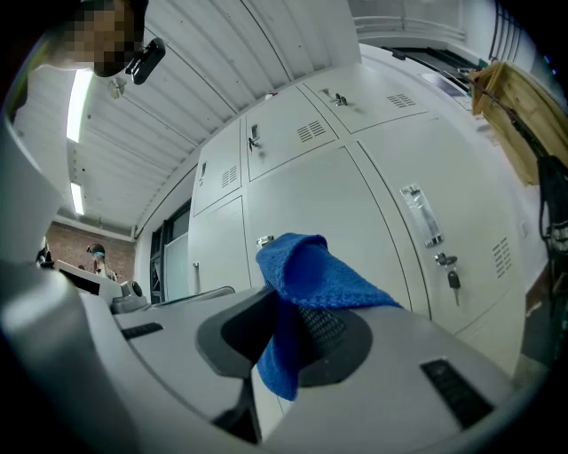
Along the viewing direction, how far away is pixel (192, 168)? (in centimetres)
Somewhere near 162.3 cm.
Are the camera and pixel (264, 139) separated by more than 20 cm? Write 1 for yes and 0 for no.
1
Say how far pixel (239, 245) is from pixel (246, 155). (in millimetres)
Looks like 295 mm.
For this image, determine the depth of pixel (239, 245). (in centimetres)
Roughly 32.4 cm from the viewpoint.
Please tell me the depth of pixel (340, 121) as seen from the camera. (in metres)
Somewhere near 0.292 m.
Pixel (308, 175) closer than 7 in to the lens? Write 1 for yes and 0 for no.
0
